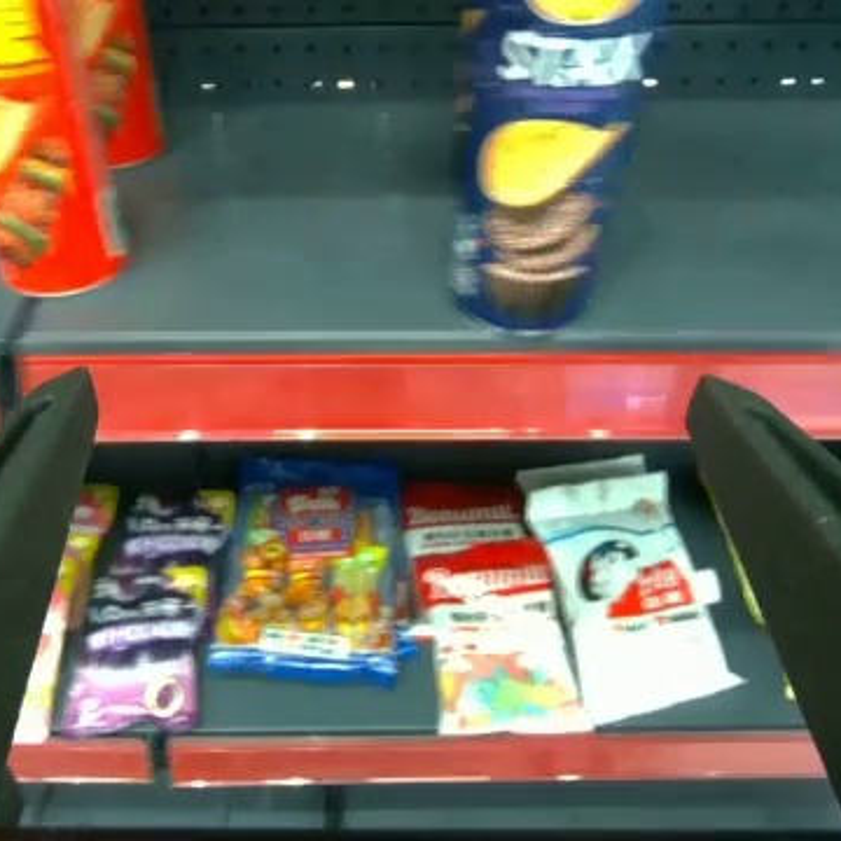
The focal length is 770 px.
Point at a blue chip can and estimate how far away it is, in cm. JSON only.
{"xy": [557, 50], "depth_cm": 26.2}
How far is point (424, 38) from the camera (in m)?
0.526
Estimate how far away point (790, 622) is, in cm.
9.7
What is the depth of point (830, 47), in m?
0.531
